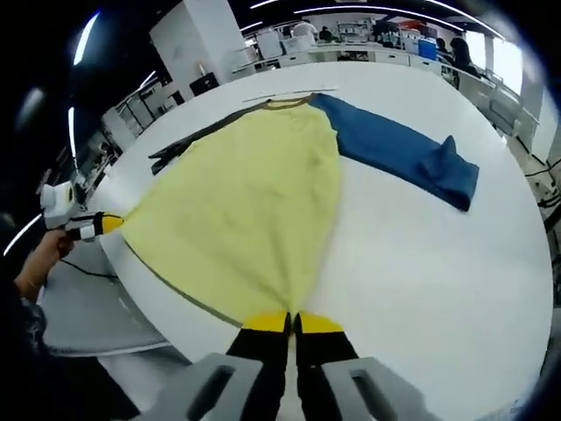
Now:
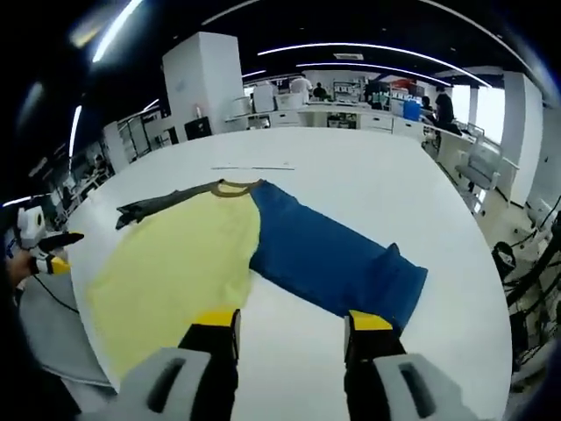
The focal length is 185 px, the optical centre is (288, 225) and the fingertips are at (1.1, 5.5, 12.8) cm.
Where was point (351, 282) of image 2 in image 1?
[424, 165]
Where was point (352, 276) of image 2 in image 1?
[424, 161]
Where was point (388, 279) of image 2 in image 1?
[449, 167]
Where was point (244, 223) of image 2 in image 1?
[312, 122]
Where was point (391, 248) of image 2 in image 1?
[447, 141]
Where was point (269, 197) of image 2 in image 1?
[329, 104]
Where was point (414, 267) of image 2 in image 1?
[467, 163]
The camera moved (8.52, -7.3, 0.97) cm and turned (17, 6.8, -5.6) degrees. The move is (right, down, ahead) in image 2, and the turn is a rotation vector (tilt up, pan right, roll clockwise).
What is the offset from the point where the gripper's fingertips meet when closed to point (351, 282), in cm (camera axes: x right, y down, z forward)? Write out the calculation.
In image 1: (424, 165)
Lens distortion: too large to triangulate
Estimated depth ~ 19.8 cm
Right of the camera ~ 7.2 cm
Down from the camera ~ 6.5 cm
Offset = (right, down, depth) - fingertips = (7.2, 6.5, 19.8) - (1.1, 5.5, 12.8) = (6.1, 1.0, 7.0) cm
Would closing now pinch that exact spot? no
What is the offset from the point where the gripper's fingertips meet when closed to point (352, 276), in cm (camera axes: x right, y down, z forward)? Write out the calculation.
In image 1: (424, 161)
Lens distortion: too large to triangulate
Estimated depth ~ 20.4 cm
Right of the camera ~ 7.5 cm
Down from the camera ~ 6.0 cm
Offset = (right, down, depth) - fingertips = (7.5, 6.0, 20.4) - (1.1, 5.5, 12.8) = (6.4, 0.5, 7.6) cm
Would closing now pinch that exact spot? no
